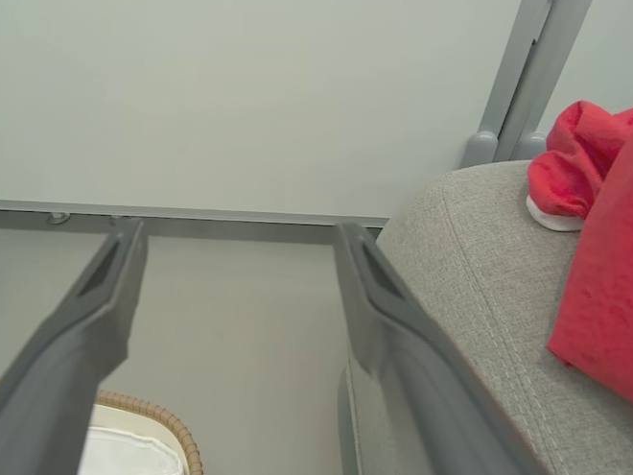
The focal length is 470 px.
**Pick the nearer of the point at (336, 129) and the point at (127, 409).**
point at (127, 409)

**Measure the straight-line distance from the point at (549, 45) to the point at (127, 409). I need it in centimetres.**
64.5

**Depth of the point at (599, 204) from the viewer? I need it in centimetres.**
27.4

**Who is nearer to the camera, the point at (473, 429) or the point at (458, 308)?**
point at (473, 429)

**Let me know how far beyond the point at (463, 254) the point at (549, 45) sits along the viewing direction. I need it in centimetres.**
27.8

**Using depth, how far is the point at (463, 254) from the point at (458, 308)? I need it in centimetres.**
4.2

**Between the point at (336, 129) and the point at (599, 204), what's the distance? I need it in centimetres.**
44.2

